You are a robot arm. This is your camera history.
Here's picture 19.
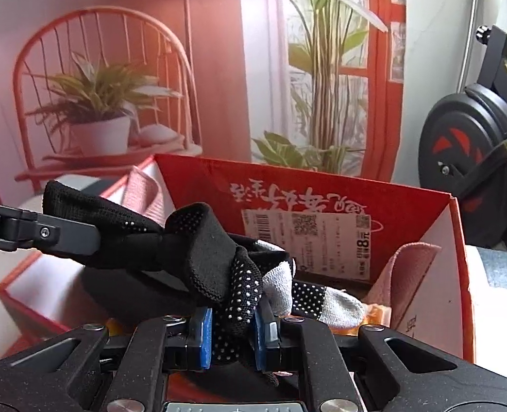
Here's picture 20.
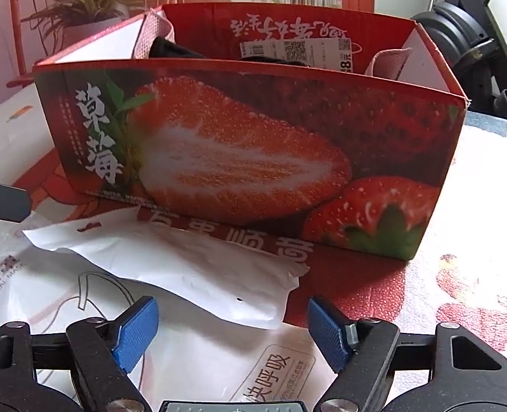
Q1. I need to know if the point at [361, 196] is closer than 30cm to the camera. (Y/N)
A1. Y.

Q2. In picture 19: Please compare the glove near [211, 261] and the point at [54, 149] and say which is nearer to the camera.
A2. The glove near [211, 261].

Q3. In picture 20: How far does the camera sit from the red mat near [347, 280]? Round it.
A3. 24cm.

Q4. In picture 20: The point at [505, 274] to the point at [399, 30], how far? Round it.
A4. 27cm.

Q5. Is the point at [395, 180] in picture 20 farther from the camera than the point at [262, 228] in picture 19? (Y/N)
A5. N.

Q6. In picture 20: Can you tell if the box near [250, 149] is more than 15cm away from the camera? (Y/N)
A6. Y.

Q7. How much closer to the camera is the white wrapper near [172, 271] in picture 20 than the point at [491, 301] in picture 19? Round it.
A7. 9cm.

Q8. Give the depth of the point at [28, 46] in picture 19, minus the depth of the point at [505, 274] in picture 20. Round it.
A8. 38cm.

